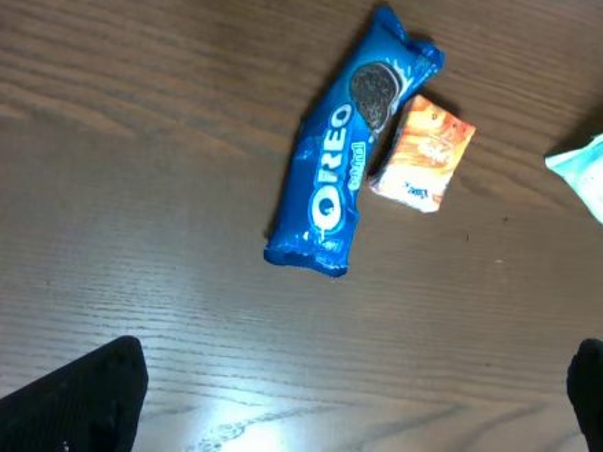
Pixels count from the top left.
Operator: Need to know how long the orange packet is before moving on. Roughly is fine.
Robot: Approx. 3 inches
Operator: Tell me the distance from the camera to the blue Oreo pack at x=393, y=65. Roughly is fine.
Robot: Approx. 12 inches
